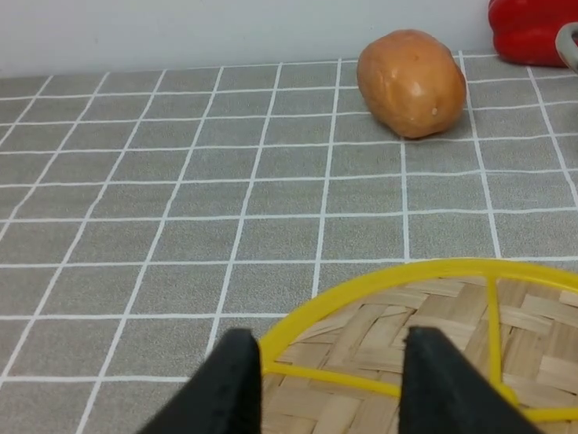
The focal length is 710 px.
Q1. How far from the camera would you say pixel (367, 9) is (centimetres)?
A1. 55.5 cm

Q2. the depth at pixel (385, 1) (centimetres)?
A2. 55.0 cm

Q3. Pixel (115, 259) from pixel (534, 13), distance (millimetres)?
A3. 332 mm

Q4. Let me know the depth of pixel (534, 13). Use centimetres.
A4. 49.5 cm

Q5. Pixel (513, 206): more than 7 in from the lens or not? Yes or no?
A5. Yes

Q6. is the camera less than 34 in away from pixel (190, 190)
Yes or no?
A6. Yes

